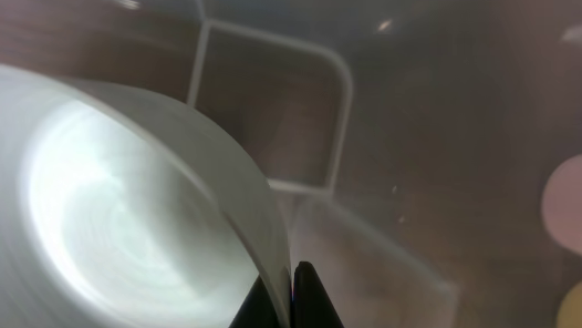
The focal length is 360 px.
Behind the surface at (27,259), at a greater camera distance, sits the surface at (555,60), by 4 in.
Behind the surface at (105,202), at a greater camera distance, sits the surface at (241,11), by 2 in.
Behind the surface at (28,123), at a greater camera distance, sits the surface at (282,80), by 3 in.
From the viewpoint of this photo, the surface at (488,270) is 8 in away.
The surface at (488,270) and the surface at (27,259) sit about 9 in from each other.
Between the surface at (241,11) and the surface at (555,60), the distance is 7 in.
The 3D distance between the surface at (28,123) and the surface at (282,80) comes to 4 in.
